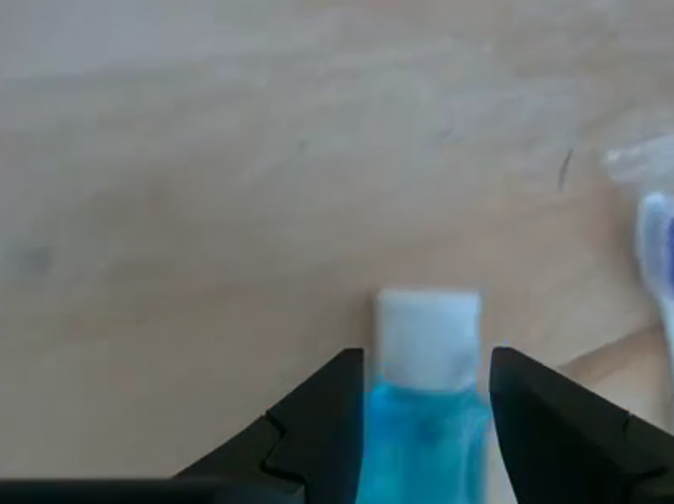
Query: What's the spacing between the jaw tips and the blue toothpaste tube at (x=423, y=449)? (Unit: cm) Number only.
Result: 2
